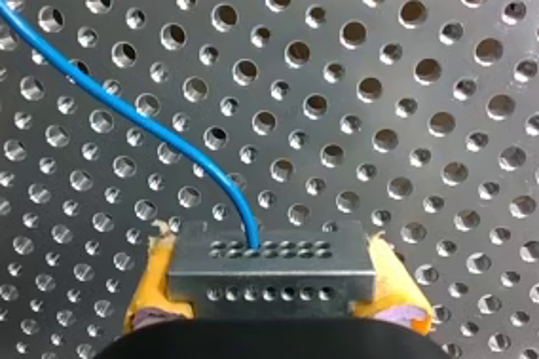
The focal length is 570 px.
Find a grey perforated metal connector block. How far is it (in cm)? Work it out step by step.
Pixel: (298, 278)
Endpoints: (169, 270), (372, 270)
Size in pixels = 372 - 169 = 203 px
True size ≈ 3.9 cm
Depth = focal length × true size / size in pixels = 570 × 3.9 / 203 = 11.0 cm
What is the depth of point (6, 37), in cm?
21.5
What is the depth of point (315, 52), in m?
0.199
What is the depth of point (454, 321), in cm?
23.9
